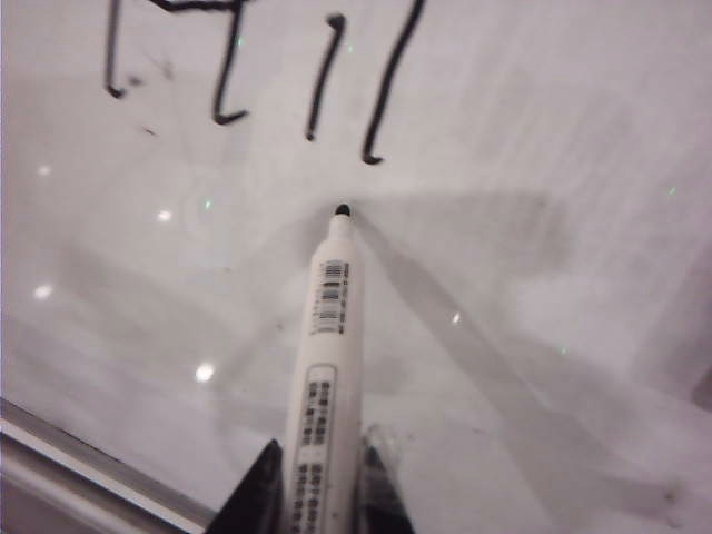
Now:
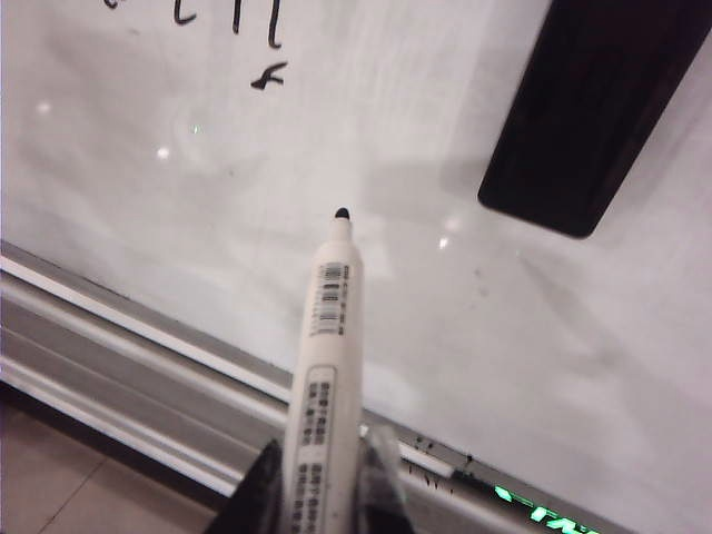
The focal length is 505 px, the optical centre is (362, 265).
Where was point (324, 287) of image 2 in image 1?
moved
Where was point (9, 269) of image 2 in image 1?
out of view
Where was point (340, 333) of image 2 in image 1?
moved
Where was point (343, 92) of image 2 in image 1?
[471, 231]
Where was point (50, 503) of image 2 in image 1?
out of view
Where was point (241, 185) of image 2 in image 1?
[290, 340]
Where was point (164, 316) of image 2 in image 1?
[161, 483]
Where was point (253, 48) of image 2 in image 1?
[330, 162]
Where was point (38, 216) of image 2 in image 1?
[2, 350]
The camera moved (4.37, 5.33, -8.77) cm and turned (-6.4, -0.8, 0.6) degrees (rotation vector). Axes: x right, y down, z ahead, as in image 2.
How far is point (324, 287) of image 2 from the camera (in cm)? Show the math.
Same point in image 1: it moved, so can't triangulate
Depth ≈ 12.3 cm
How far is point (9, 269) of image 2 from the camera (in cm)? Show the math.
Same point in image 1: out of view, so can't triangulate
Depth ≈ 41.3 cm
